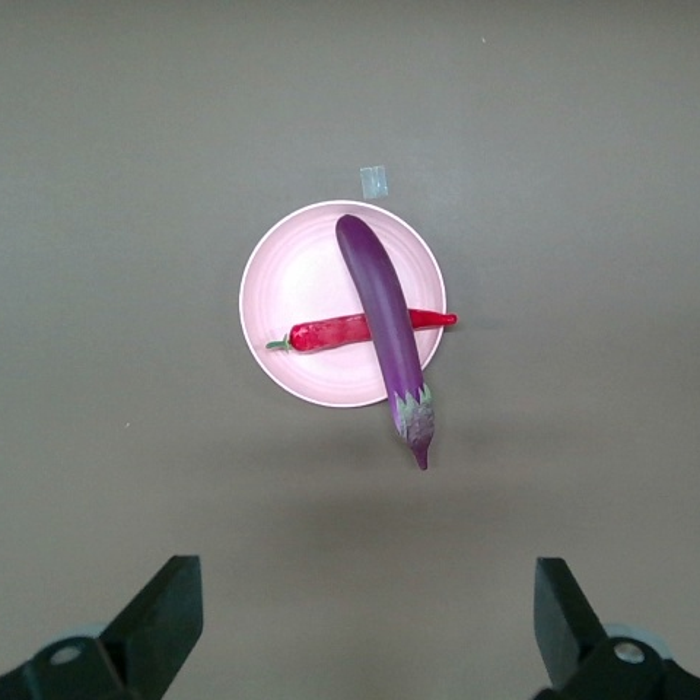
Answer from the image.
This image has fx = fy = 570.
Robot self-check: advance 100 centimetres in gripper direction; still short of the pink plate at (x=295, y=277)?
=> No.
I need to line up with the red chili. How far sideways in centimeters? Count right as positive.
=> -6.5
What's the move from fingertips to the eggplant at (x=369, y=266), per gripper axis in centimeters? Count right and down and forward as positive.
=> -2.3, -11.2, 35.6
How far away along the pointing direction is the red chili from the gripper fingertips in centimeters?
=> 39.0
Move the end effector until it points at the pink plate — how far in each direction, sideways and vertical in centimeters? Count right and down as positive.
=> -9.9, -10.5
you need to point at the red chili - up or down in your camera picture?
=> up
